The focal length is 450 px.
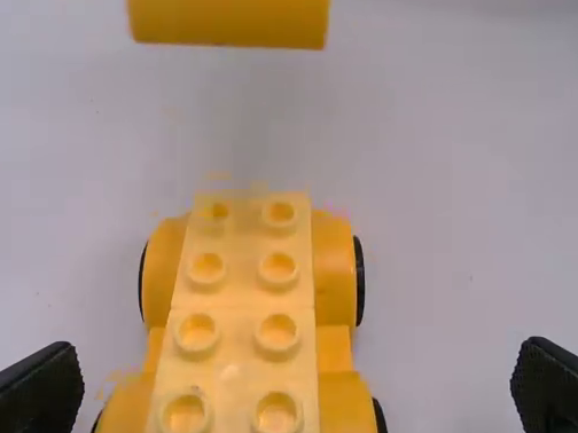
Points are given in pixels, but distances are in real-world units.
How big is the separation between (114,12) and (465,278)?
0.283 metres

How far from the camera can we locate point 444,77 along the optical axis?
0.243m

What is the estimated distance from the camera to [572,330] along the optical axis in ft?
0.457

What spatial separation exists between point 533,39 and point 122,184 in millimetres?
261

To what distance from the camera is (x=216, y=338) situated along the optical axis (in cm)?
9.1

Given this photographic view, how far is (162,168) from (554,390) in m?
0.159

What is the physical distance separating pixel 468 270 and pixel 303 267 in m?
0.076

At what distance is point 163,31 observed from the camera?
0.256ft

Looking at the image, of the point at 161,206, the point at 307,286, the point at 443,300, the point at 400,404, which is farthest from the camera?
the point at 161,206

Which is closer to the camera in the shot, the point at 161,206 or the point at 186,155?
the point at 161,206

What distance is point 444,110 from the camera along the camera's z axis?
221mm

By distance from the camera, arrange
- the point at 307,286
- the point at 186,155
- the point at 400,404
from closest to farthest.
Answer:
the point at 307,286, the point at 400,404, the point at 186,155

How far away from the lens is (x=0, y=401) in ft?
0.236

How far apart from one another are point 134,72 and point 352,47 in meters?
0.128

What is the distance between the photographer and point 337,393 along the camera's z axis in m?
0.093

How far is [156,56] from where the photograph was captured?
25.7 centimetres

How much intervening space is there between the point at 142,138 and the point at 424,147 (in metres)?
0.129

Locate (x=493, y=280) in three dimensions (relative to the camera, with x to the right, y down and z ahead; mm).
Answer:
(70, 22, 152)

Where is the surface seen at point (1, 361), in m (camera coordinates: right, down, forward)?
(-0.084, 0.043, 0.133)

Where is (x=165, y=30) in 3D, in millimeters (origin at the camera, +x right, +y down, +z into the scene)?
(-22, -33, 78)

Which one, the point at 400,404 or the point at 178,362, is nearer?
the point at 178,362

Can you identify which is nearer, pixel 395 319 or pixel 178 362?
pixel 178 362

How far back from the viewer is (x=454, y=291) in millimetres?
149
